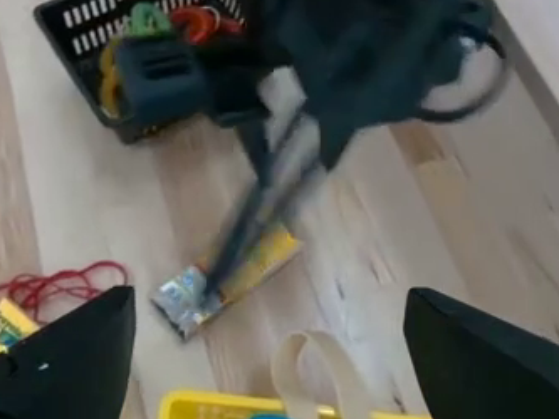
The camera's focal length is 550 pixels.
What would it take, sideways and vertically, for the arm to point at the small yellow packet located at [9, 327] in metres? Just the number. Count right and down as positive.
-0.132, 0.114
Camera view: the yellow basket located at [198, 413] left or right of the gripper?
left
Seen from my wrist camera, is the yellow basket above or below my line, and how far in metres? Just the number. Use signs: + is down.
0.139
The small yellow packet located at [9, 327]: how far in front of the fingers, along the direction the hand points in metres? Just the number.
0.172
Give the along-axis distance from the fingertip plane to the yellow basket. Measure in metres. Just the number.
0.131
